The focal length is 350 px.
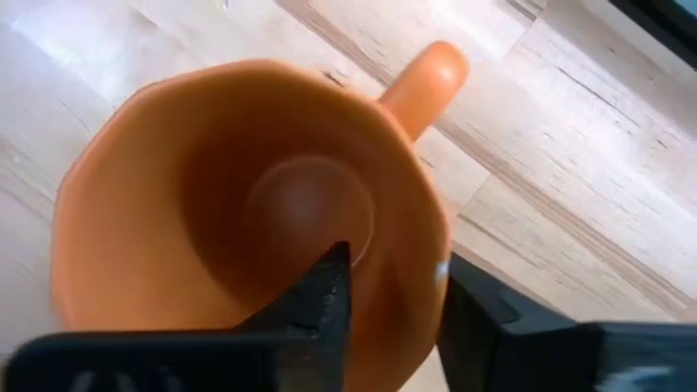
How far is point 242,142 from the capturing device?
0.376 feet

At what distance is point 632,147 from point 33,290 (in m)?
0.30

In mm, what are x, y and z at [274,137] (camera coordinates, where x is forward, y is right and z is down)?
(121, -28, -20)

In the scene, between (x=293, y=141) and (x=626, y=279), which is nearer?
(x=293, y=141)

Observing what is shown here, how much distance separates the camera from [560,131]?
0.551ft

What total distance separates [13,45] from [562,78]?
26.3cm

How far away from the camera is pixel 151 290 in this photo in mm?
94

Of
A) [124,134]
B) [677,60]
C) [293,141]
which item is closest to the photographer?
[124,134]

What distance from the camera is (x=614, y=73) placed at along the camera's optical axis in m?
0.17

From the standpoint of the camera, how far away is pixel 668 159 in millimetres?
168

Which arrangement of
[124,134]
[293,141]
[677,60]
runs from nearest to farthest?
[124,134], [293,141], [677,60]

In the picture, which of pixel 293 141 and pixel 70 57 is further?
pixel 70 57

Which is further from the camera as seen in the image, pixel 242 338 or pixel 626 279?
pixel 626 279

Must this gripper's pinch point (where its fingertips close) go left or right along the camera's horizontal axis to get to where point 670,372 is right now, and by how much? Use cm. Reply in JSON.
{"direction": "right", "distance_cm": 2.2}

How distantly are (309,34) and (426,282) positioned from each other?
13.3cm

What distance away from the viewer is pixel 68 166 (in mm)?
171

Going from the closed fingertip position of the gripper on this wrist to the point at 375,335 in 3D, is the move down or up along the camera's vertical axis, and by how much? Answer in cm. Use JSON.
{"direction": "down", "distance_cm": 1.9}

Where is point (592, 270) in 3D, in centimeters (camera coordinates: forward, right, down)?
(17.1, 11.6, 3.7)

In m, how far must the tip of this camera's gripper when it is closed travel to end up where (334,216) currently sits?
0.05

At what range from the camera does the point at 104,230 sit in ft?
0.26

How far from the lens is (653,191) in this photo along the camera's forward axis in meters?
0.17

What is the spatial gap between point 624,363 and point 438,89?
0.469 feet

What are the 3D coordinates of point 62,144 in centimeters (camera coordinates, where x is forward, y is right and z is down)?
(17.1, -14.3, -2.5)

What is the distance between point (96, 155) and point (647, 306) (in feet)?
0.76

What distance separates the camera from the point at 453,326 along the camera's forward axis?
0.08 m

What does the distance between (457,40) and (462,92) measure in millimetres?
24

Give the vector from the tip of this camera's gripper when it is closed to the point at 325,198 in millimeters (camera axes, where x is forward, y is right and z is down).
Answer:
(41, -23, -17)
